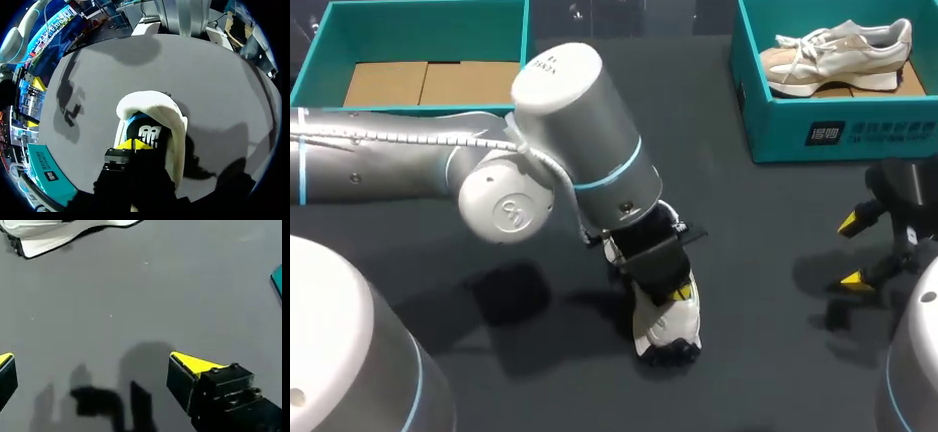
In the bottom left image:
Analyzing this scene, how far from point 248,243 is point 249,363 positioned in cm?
19.3

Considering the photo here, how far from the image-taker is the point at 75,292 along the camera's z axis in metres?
0.259

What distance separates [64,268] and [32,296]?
5.9cm

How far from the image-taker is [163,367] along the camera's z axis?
0.246m

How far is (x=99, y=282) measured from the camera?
26.6 centimetres

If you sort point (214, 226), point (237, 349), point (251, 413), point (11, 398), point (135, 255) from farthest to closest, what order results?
point (214, 226) → point (135, 255) → point (237, 349) → point (11, 398) → point (251, 413)

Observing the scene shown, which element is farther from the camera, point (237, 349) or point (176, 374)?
point (237, 349)

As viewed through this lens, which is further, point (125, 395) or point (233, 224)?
point (233, 224)

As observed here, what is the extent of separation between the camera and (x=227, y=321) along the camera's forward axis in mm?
270

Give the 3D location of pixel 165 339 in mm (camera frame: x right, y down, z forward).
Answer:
(30, 17, 255)

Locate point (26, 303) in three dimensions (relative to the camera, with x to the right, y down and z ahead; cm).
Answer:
(-14.6, -2.6, 24.7)

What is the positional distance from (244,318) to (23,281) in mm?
309

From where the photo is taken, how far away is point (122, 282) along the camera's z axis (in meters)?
0.270

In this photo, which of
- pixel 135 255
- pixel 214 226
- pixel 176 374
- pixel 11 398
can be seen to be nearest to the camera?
pixel 176 374

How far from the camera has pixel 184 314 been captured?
267 mm

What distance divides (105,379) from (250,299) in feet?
0.737

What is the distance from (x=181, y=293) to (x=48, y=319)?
6.78 inches

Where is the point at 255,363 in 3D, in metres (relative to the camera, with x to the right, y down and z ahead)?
(0.156, 0.058, 0.258)

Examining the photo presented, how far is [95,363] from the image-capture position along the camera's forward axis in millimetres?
238

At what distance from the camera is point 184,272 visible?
28.4 centimetres

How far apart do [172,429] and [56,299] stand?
0.702 feet

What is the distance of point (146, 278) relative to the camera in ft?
0.905

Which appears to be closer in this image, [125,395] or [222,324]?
[125,395]
